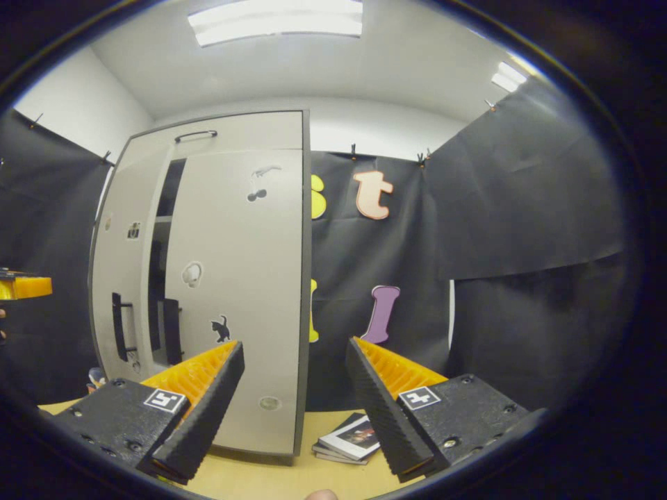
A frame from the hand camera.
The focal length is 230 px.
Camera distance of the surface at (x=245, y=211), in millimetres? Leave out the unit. 373
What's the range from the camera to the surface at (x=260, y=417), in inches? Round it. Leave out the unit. 12
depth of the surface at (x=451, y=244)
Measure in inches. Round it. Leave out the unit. 34
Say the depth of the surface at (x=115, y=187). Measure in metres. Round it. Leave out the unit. 0.33
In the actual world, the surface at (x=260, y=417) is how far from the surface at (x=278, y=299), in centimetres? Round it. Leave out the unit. 29
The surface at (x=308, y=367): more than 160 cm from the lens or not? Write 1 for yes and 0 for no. 0
